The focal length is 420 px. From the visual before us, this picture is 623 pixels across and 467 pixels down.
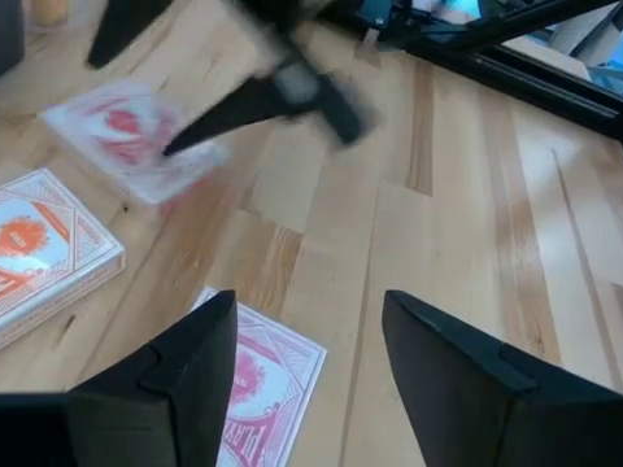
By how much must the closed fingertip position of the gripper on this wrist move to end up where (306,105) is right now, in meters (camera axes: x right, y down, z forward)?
(-0.004, -0.078, 0.081)

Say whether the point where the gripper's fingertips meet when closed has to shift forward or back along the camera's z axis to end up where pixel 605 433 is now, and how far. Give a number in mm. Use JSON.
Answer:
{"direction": "back", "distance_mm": 64}

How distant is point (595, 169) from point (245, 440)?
1.430 ft

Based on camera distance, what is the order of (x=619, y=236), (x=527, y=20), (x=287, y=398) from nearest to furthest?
(x=287, y=398) < (x=619, y=236) < (x=527, y=20)

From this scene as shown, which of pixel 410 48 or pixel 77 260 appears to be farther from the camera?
pixel 410 48

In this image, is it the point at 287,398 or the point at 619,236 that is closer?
the point at 287,398

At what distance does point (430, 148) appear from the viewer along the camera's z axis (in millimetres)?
366

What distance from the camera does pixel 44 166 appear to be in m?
0.228

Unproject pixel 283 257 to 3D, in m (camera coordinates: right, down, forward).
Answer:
(-0.017, 0.014, 0.247)

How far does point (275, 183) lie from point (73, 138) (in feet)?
0.413

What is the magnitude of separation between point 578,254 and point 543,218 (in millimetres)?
37

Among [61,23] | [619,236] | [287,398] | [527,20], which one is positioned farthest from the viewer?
[527,20]

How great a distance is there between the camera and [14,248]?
176 millimetres

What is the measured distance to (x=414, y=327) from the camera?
89 millimetres

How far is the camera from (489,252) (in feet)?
1.019

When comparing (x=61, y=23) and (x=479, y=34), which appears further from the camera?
(x=479, y=34)

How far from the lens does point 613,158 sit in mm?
464

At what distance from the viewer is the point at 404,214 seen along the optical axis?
305mm

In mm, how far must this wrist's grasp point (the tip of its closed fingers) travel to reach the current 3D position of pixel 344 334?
126

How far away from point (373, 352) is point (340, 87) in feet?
0.448

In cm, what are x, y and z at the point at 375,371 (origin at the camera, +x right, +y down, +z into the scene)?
(3.3, 7.3, 22.3)

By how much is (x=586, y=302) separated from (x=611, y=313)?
0.021 meters

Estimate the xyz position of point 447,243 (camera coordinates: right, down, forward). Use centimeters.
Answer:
(9.4, 0.7, 30.1)

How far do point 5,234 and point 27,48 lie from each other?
0.577 ft

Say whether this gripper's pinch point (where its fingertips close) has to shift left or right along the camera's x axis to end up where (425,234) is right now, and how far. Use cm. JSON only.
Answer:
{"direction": "right", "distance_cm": 7.7}

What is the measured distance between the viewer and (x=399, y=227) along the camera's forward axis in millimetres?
295

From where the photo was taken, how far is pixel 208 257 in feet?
0.753
